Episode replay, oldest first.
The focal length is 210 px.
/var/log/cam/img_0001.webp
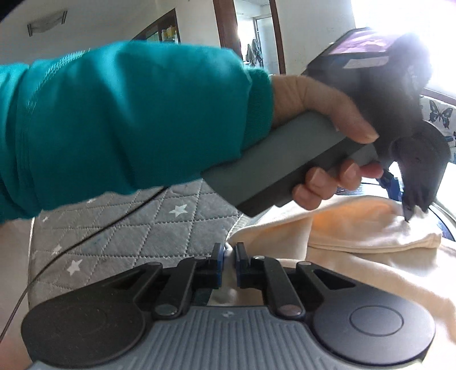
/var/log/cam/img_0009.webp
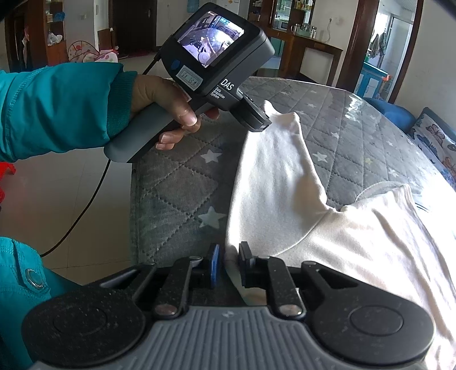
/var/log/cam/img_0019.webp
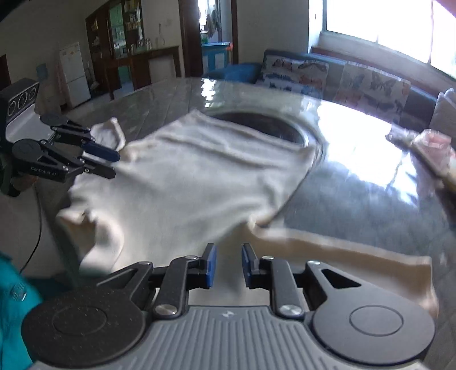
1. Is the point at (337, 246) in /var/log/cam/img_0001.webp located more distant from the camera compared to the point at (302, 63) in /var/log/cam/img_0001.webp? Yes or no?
no
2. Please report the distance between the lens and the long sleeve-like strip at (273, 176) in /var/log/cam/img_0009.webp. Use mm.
225 mm
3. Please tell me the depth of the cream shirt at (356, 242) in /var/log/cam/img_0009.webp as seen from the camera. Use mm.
165 mm
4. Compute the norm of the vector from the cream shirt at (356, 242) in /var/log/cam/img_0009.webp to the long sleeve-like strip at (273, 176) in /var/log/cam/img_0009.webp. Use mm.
110 mm
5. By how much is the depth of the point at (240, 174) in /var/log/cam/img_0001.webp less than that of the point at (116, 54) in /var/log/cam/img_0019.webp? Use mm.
3274 mm
